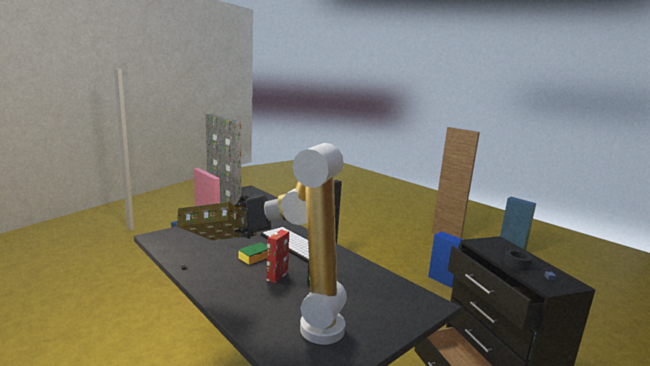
[INFO] depth order the box at pixel column 212, row 221 vs the sponge at pixel column 253, row 253 - farther: sponge
[INFO] the surface at column 315, row 326 camera depth (cm): 111.1
[INFO] more distant of the surface at column 331, row 303 / the surface at column 352, row 266: surface at column 352, row 266
[INFO] the surface at column 323, row 303-the surface at column 457, row 301 closer to camera: surface at column 323, row 303
[INFO] the surface at column 327, row 271 distance to camera (cm): 108.4
[INFO] estimated depth of the surface at column 202, row 223 (cm): 110.7
